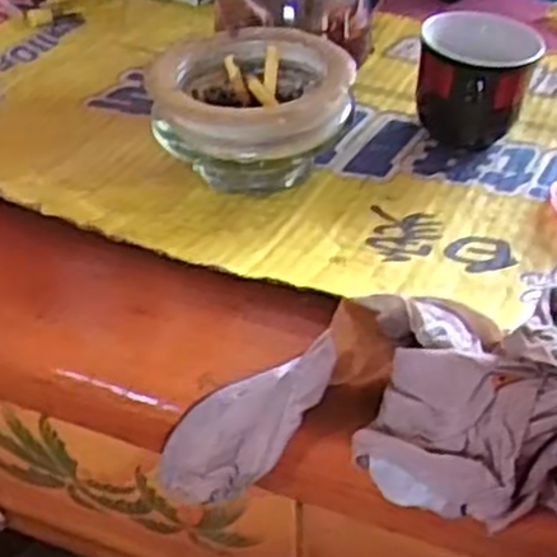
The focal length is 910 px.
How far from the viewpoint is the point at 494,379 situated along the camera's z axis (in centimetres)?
31.3

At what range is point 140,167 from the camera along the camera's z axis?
52.6cm

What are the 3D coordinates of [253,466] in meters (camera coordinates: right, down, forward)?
(-0.009, 0.071, 0.345)

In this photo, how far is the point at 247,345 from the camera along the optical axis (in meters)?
0.399

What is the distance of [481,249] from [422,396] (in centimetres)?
16.3

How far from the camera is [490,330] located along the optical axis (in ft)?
1.150

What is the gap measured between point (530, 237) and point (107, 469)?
0.830 feet

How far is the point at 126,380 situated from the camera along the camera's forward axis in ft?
1.290

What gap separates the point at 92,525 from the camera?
50.7 cm

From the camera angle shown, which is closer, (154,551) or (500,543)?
(500,543)

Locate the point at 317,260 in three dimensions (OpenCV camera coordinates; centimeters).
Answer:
(1.9, -0.9, 44.7)

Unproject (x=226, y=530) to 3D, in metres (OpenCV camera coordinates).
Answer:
(-0.026, 0.128, 0.459)

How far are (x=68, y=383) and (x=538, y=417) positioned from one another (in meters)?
0.202

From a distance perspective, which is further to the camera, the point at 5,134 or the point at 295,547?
the point at 5,134

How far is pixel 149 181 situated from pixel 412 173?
0.151m

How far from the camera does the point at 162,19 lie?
0.704m

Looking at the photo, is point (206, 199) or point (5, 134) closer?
point (206, 199)

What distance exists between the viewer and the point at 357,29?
24.17 inches

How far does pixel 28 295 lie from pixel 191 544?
6.28 inches

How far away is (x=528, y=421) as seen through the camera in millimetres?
301

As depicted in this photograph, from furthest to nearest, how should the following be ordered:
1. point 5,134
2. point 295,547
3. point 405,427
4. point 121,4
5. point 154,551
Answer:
point 121,4 > point 5,134 > point 154,551 > point 295,547 > point 405,427

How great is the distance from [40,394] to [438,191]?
246 mm

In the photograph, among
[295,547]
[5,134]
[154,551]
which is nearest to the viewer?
[295,547]
